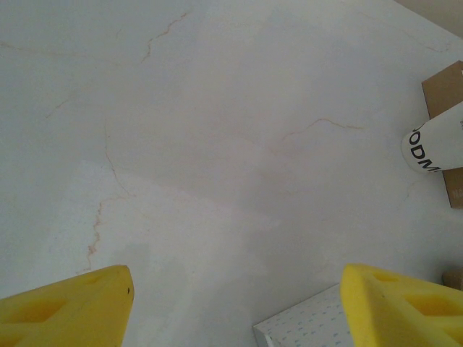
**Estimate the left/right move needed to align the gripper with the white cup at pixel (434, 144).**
Right 248 mm.

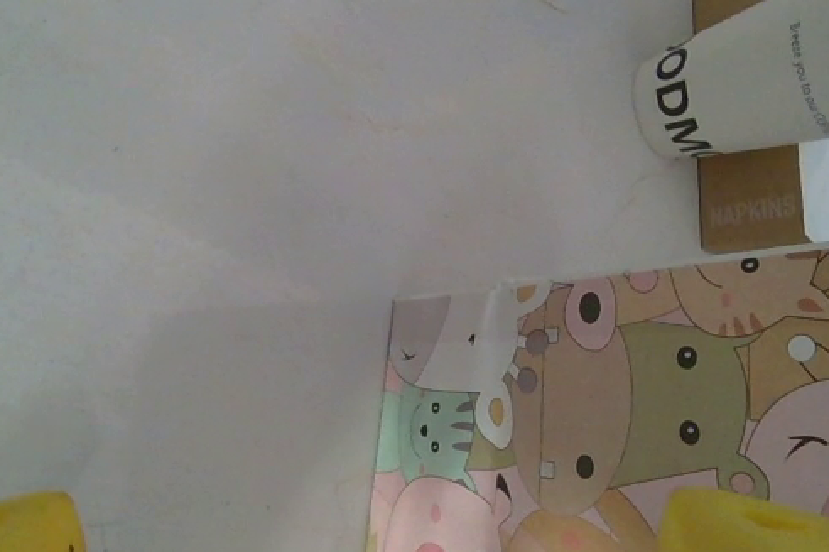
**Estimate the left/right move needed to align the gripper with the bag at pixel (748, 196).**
Right 226 mm.

